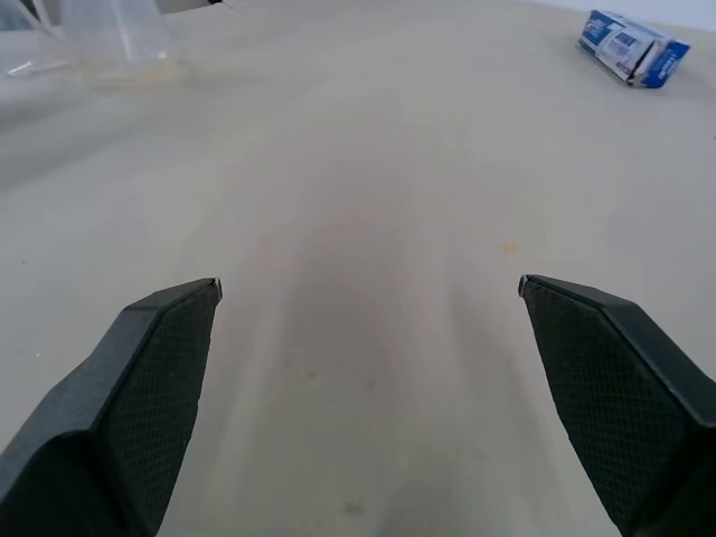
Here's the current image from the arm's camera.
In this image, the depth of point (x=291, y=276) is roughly 7.1 inches.
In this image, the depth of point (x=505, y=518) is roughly 4.1 inches.
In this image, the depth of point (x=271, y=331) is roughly 6.2 inches.
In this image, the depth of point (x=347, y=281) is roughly 7.0 inches.
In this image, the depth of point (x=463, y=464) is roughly 4.6 inches.
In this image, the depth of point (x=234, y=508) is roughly 4.2 inches.
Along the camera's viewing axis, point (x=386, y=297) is 6.7 inches out.
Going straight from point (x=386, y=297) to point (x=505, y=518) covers 3.3 inches.
